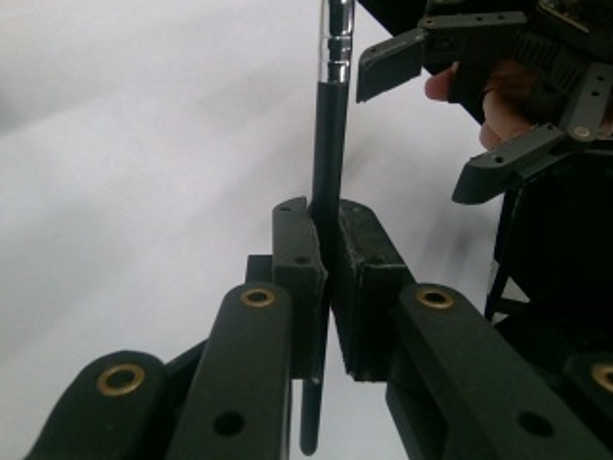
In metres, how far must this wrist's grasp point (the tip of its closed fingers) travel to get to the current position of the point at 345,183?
0.175

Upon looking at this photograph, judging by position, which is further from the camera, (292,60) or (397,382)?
(292,60)

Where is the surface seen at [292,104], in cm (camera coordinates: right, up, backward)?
(-1.0, 8.7, -28.9)

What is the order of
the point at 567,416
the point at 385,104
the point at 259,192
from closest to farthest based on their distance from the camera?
the point at 567,416
the point at 259,192
the point at 385,104

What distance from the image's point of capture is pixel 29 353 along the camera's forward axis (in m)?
0.133

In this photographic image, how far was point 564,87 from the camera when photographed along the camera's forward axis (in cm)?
19.9

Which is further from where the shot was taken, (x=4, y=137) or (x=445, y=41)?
(x=445, y=41)

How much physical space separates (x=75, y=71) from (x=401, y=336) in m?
0.204

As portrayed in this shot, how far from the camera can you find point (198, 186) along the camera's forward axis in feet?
0.682

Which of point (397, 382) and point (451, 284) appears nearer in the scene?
point (397, 382)

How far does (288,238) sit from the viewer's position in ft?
0.290

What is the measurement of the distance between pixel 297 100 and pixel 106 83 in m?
0.132

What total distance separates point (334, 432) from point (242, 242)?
9.8 cm

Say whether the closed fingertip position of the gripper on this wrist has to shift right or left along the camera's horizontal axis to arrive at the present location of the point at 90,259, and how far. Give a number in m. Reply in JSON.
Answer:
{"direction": "left", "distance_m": 0.088}

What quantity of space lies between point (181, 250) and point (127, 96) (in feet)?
0.291

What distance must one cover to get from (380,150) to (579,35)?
152mm

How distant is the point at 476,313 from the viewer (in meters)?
0.071

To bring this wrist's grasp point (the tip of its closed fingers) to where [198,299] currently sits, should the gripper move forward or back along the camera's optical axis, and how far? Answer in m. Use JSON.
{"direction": "forward", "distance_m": 0.067}

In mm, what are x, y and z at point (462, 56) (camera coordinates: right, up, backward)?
(78, 87, -213)

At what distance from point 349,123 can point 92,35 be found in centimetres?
18.3

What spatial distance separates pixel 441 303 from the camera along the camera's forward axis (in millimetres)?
74

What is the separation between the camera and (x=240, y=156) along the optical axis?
0.236m

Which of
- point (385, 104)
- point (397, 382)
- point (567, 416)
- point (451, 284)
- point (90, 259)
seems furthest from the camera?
point (385, 104)

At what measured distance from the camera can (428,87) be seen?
0.247 metres

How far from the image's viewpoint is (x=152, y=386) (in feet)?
0.182

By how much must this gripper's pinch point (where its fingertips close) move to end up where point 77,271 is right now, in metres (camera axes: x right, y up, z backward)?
(-0.090, -0.014, -0.042)

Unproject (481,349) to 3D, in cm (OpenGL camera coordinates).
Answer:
(2.5, -1.7, -6.2)
